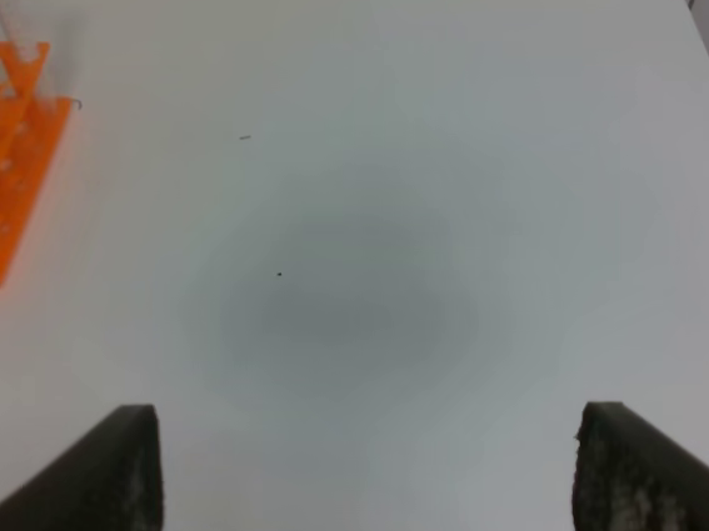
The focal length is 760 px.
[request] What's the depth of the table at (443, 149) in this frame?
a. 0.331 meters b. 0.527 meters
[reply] b.
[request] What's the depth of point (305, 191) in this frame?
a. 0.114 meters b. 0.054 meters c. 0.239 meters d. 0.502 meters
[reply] d.
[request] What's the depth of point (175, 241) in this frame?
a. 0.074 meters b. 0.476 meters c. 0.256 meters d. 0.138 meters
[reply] b.
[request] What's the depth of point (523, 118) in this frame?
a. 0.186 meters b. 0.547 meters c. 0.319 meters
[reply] b.
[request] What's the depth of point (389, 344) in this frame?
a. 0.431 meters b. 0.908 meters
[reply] a.
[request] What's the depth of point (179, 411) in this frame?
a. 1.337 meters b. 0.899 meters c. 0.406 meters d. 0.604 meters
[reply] c.
